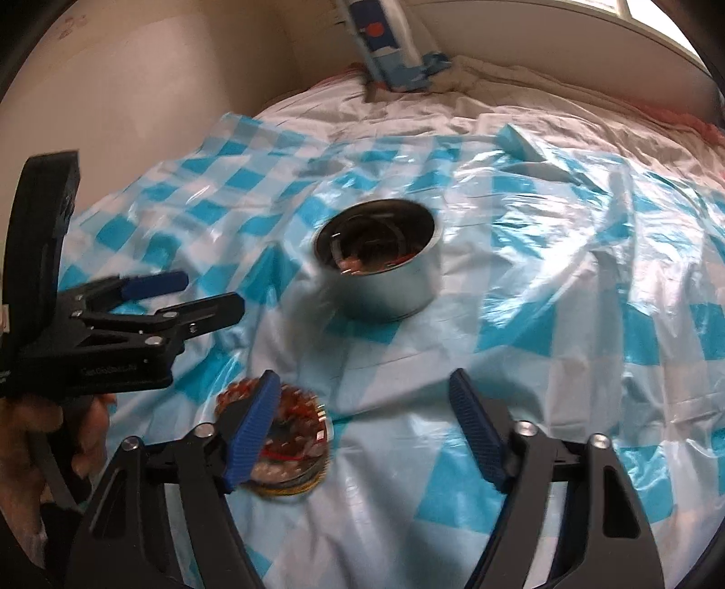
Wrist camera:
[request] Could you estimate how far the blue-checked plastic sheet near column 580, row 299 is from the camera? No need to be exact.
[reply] 15 centimeters
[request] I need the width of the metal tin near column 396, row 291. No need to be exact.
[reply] 8 centimeters
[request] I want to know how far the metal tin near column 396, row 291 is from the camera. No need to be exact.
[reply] 18 centimeters
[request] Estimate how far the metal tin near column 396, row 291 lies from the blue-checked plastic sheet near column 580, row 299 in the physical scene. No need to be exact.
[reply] 13 centimeters
